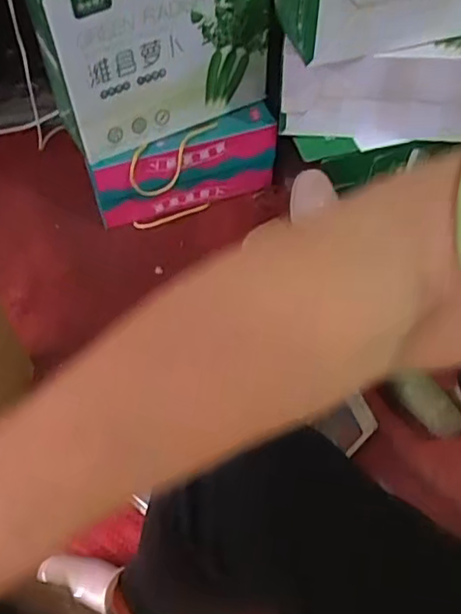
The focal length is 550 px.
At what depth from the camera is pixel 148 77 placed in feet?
3.029

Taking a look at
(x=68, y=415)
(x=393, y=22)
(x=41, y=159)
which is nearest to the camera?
(x=68, y=415)

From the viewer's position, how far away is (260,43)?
0.983 metres

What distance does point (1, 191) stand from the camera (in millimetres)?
1093

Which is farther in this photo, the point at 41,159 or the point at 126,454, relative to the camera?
the point at 41,159

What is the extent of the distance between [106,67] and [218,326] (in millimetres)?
800

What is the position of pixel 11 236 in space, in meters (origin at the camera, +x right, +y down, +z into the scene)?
(-0.413, -0.128, 1.042)

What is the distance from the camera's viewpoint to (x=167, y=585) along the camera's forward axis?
17.02 inches

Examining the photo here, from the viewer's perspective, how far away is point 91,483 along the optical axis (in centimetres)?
18.3

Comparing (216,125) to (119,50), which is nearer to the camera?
(119,50)

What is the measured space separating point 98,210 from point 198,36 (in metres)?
0.342

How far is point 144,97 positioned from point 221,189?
0.220 m

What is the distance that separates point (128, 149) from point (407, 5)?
0.463m

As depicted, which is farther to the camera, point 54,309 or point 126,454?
point 54,309

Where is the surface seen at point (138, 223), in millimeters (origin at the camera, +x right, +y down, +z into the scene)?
(-179, -155, 1080)

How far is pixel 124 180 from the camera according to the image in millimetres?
993

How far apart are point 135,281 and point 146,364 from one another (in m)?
0.865

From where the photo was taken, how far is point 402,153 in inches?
39.66

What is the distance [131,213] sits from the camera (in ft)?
3.484

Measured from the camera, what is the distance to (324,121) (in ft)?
3.193

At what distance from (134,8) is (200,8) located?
0.381ft

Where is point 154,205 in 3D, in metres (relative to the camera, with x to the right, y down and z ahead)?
(-0.145, -0.185, 1.065)

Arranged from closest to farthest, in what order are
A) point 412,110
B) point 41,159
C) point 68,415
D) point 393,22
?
point 68,415 → point 393,22 → point 412,110 → point 41,159
